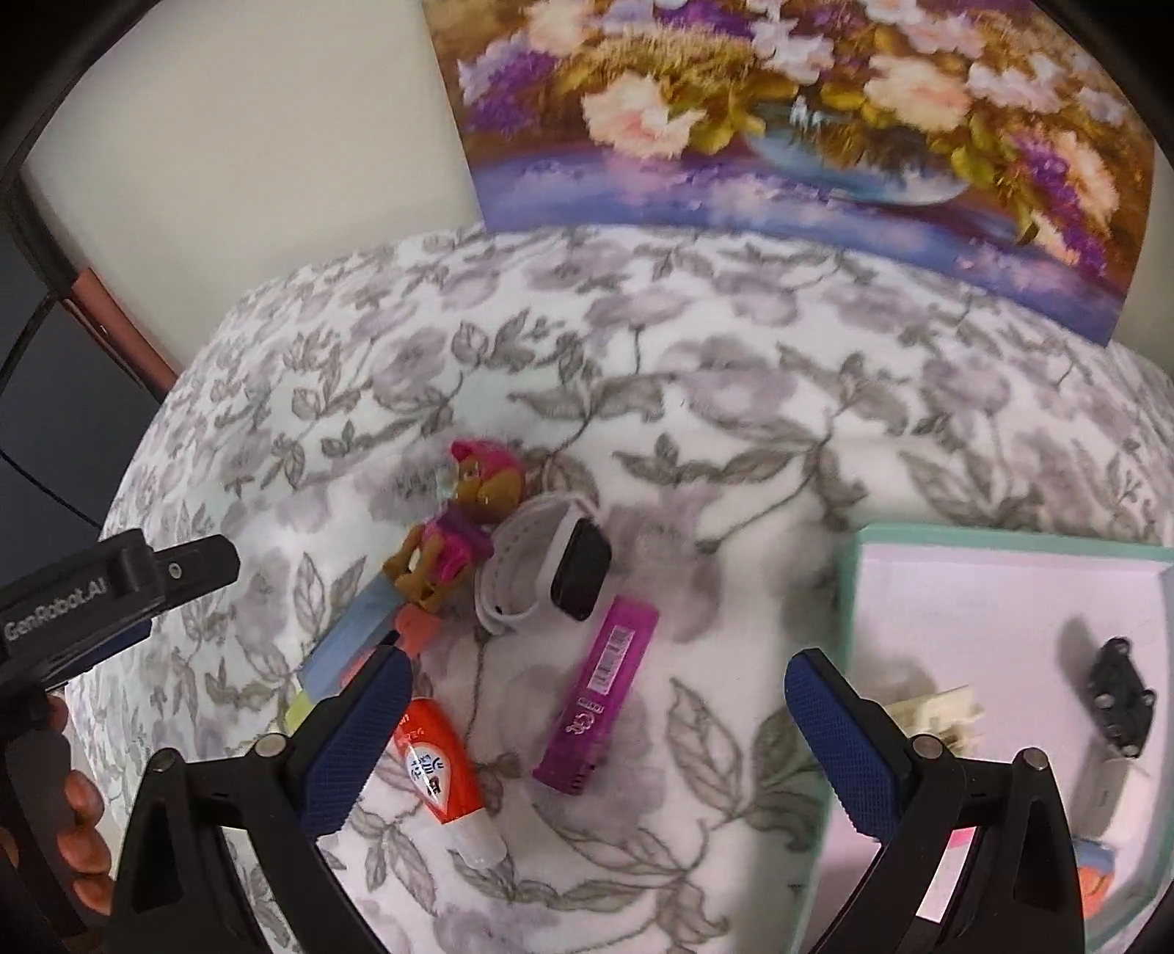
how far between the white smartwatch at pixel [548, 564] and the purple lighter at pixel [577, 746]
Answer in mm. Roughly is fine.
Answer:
Roughly 70 mm.
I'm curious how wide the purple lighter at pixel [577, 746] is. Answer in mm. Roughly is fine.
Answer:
Roughly 19 mm.
